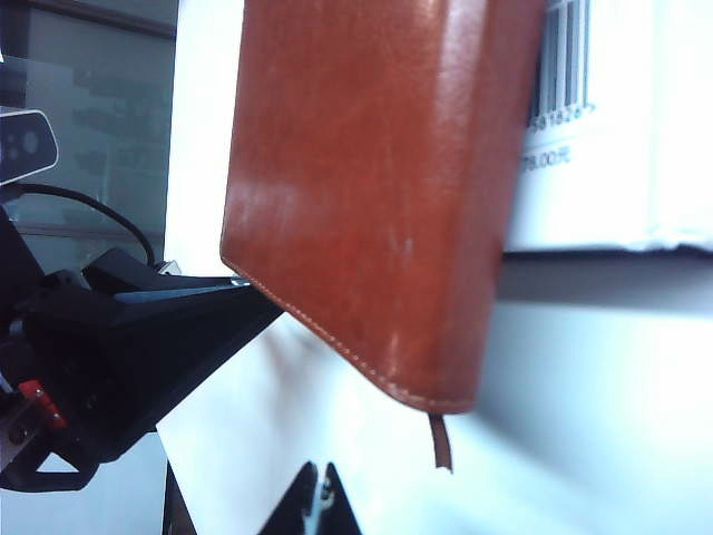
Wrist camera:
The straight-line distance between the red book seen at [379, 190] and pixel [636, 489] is 3.1 inches.
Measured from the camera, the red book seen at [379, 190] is 4.0 inches away.
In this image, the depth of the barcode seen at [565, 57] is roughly 3.6 inches.
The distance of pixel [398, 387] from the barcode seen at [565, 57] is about 2.6 inches.
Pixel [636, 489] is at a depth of 4.0 inches.
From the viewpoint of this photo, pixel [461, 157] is 3.3 inches away.
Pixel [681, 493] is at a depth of 3.7 inches.
